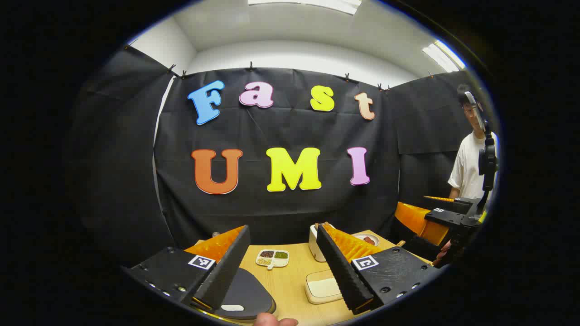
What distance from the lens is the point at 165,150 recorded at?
0.65 metres

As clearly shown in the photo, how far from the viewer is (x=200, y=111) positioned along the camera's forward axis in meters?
0.74

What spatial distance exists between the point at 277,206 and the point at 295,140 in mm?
453

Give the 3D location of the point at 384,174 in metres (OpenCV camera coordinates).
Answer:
(0.624, 0.069, 0.808)

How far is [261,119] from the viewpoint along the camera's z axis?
828mm

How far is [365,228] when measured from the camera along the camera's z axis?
78.5 centimetres

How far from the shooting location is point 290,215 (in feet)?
2.62

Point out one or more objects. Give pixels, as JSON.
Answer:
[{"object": "rice cooker", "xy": [247, 294]}]

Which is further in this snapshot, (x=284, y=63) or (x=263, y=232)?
(x=284, y=63)

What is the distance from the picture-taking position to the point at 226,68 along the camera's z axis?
82.6 cm

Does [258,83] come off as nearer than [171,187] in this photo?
No

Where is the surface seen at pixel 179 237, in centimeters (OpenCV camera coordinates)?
(-75.3, 56.4, 64.7)

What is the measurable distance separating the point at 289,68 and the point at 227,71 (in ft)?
1.54

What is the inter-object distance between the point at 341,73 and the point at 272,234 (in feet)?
4.63

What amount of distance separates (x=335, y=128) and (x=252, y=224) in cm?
82.7

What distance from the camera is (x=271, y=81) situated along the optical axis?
837mm

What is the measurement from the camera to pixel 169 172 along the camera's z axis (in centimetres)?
65.3

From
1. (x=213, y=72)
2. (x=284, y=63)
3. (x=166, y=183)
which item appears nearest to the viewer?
(x=166, y=183)
